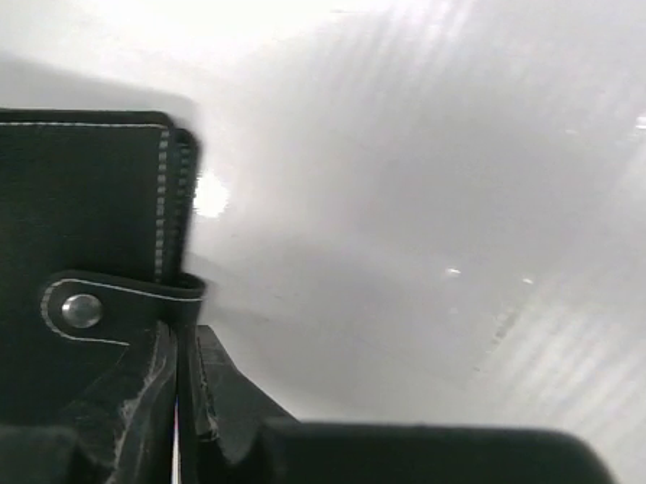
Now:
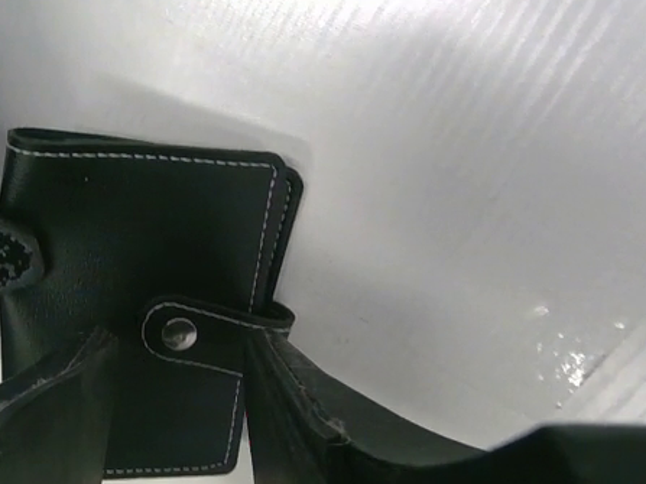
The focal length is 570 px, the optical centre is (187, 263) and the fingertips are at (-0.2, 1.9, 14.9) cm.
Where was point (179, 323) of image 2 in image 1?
[81, 299]
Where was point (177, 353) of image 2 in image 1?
[82, 331]
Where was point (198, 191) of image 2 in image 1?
[84, 157]
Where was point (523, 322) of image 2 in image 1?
[436, 286]
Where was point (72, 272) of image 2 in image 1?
out of view
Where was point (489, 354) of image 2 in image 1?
[405, 321]
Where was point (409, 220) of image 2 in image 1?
[311, 182]
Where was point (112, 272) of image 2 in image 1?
[5, 254]
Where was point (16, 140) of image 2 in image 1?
out of view
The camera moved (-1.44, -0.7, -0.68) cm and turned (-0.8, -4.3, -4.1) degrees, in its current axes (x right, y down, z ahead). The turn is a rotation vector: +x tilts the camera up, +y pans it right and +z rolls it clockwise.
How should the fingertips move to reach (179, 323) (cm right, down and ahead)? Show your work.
In image 1: (81, 299)
Lens distortion: small
Without the rotation = (81, 299) rotated by (0.8, 4.3, 4.1) degrees = (123, 285)
Shift in x = 123 - 179 = -56 px
Pixels from centre = 123 - 187 = -64 px
Depth = (focal length * move right - pixels from centre * move ahead) / shift = (570 * (-1.44) - (-64) * (-0.68)) / (-56) = (-820.8 - 43.52) / (-56) = -864.32 / (-56) = 15.4 cm
Right of the camera = (x - centre x) * depth / focal length = (179 - 187) * 15.4 / 570 = -0.2 cm
Down from the camera = (y - centre y) * depth / focal length = (323 - 263) * 15.4 / 570 = 1.6 cm
Offset = (right, down, depth) - fingertips = (-0.2, 1.6, 15.4) - (-0.2, 1.9, 14.9) = (0.0, -0.3, 0.5) cm
Between the fingers? yes
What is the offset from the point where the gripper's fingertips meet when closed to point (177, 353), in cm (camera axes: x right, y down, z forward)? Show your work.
In image 1: (82, 331)
Lens distortion: small
Without the rotation = (82, 331) rotated by (0.8, 4.3, 4.1) degrees = (122, 316)
Shift in x = 122 - 177 = -55 px
Pixels from centre = 122 - 187 = -65 px
Depth = (focal length * move right - pixels from centre * move ahead) / shift = (570 * (-1.44) - (-65) * (-0.68)) / (-55) = (-820.8 - 44.2) / (-55) = -865 / (-55) = 15.7 cm
Right of the camera = (x - centre x) * depth / focal length = (177 - 187) * 15.7 / 570 = -0.3 cm
Down from the camera = (y - centre y) * depth / focal length = (353 - 263) * 15.7 / 570 = 2.5 cm
Offset = (right, down, depth) - fingertips = (-0.3, 2.5, 15.7) - (-0.2, 1.9, 14.9) = (-0.1, 0.6, 0.8) cm
Between the fingers? yes
